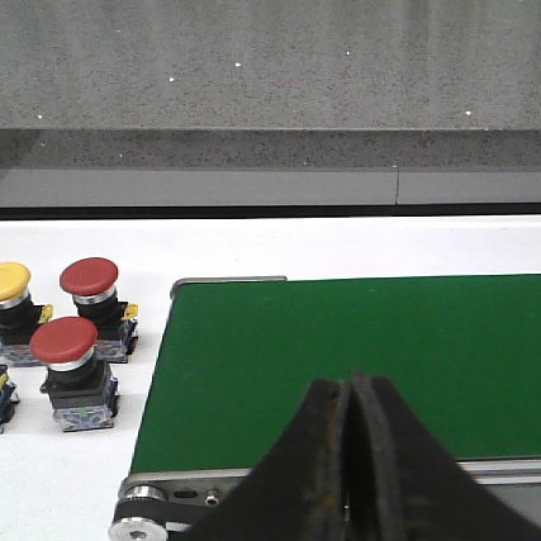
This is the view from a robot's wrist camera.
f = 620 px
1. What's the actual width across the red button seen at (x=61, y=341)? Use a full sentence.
Measured across, the red button seen at (x=61, y=341) comes to 37 millimeters.
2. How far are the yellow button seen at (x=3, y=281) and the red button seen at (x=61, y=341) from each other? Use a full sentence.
A string stretched from the yellow button seen at (x=3, y=281) to the red button seen at (x=61, y=341) would measure 82 millimeters.
